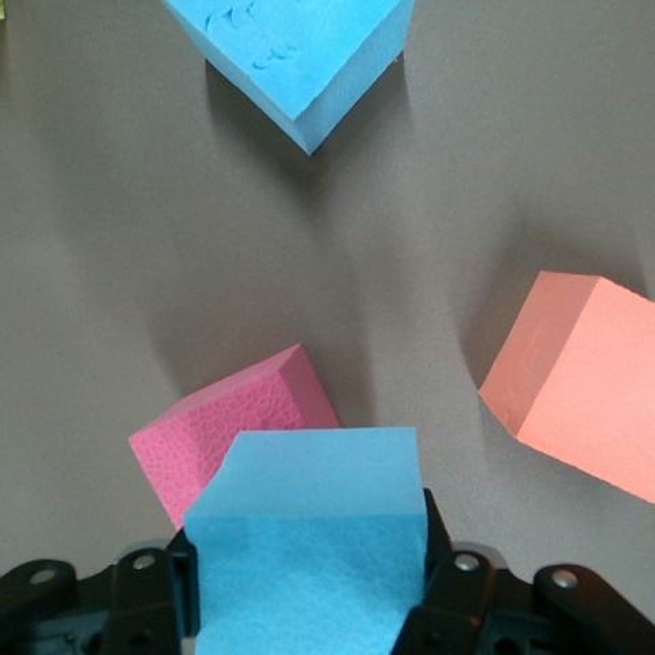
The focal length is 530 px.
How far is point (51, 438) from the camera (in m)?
0.246
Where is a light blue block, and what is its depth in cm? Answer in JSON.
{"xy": [309, 526], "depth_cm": 11.9}
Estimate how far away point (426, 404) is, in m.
0.241
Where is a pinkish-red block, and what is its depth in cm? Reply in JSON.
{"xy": [277, 395], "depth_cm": 18.2}
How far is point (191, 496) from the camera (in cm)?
18.6
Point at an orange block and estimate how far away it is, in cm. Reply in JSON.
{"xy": [602, 381], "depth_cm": 17.7}
